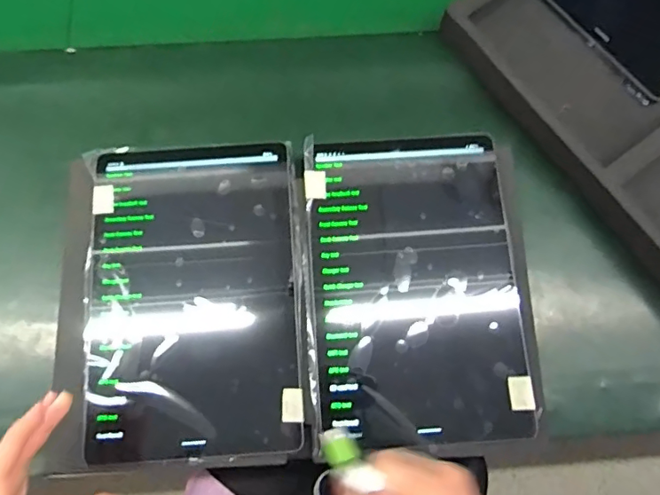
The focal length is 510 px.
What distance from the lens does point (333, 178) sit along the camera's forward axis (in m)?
0.437

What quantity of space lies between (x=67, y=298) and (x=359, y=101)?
1.058 feet

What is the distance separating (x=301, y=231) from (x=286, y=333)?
0.086 metres

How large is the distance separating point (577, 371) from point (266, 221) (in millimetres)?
292

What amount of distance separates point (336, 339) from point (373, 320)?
1.31 inches

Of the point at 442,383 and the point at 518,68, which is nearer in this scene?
the point at 442,383

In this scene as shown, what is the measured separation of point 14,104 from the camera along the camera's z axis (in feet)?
1.569

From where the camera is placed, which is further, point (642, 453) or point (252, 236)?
point (642, 453)

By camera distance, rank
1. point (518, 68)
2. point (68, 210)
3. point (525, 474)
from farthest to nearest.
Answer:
1. point (525, 474)
2. point (518, 68)
3. point (68, 210)

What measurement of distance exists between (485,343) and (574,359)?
9.0cm

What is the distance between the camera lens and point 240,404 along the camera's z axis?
0.395 m

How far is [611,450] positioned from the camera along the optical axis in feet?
3.751

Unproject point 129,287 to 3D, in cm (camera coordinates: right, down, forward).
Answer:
(-16.4, 3.3, 41.6)

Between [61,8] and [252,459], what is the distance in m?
0.474

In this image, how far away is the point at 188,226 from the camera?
1.404 ft

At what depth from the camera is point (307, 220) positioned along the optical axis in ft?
1.402

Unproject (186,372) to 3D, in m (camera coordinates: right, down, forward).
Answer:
(-0.113, 0.098, 0.400)

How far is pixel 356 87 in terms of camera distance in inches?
20.12

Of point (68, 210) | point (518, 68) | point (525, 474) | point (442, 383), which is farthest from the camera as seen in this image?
point (525, 474)

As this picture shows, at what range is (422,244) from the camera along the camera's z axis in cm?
42.3

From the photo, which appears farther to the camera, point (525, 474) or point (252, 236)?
point (525, 474)

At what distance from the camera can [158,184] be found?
1.433ft

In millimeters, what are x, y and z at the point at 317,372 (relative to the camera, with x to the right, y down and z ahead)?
(-10, 98, 399)
